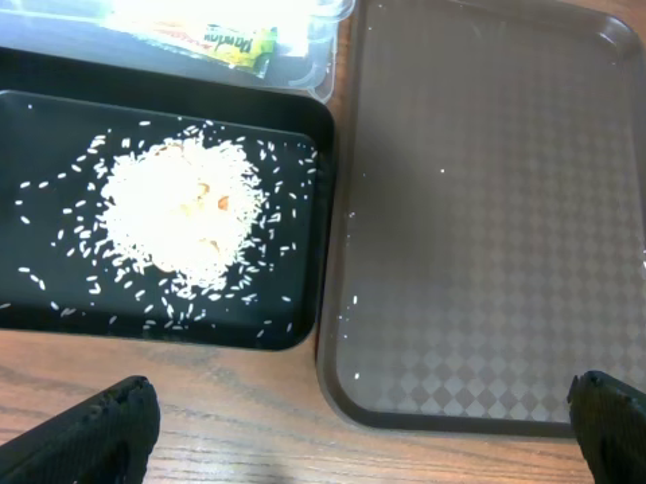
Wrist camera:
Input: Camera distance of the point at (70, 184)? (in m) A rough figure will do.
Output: 0.33 metres
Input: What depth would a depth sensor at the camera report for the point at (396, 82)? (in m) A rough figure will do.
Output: 0.38 metres
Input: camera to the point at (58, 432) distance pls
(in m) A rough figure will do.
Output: 0.07 metres
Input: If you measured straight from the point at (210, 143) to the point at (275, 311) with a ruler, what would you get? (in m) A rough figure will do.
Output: 0.14 metres
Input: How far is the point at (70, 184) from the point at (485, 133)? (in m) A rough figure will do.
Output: 0.34 metres
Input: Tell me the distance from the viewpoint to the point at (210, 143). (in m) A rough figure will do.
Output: 0.35 metres
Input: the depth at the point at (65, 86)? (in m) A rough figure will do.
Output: 0.34 metres
